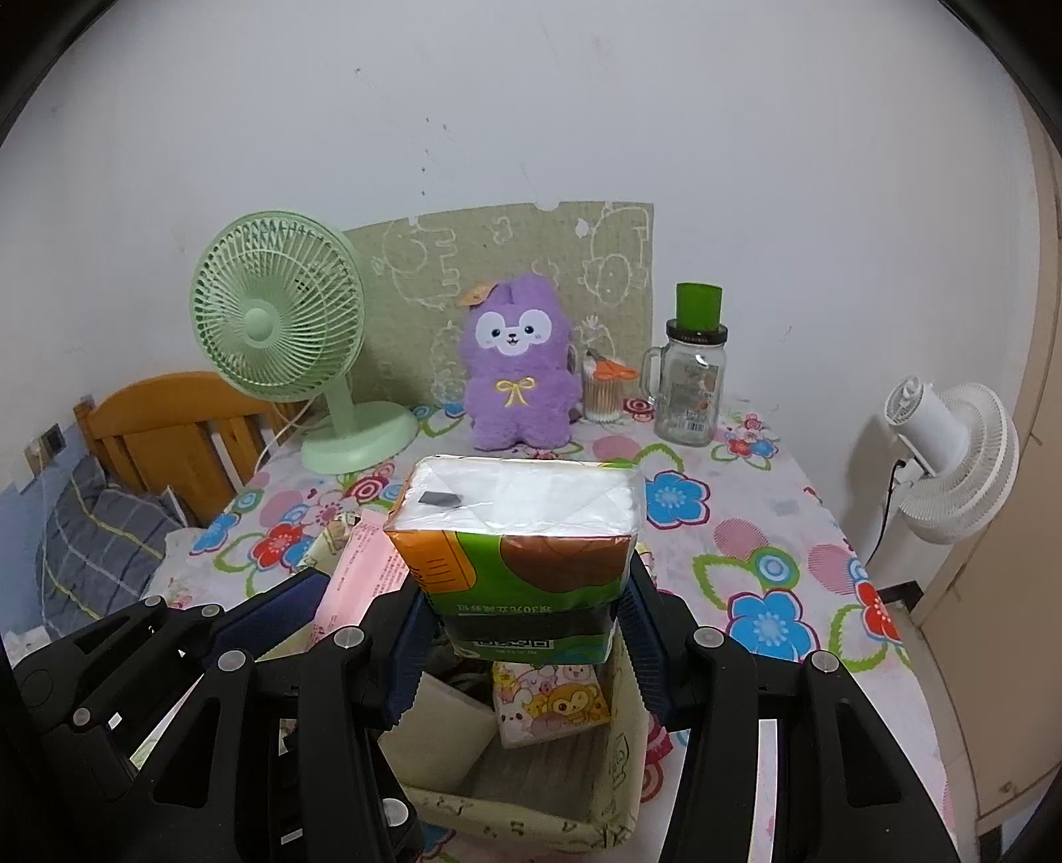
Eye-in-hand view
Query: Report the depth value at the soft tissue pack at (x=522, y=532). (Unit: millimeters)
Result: Approx. 78 millimeters
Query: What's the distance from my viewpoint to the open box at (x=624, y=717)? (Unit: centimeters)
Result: Approx. 13.7 centimeters
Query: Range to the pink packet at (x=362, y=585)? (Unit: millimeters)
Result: Approx. 131 millimeters
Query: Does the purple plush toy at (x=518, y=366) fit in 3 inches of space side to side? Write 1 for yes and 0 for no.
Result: 0
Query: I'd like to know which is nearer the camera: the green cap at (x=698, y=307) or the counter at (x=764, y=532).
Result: The counter
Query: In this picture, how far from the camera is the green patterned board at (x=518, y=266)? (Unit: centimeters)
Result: Approx. 50.4 centimeters
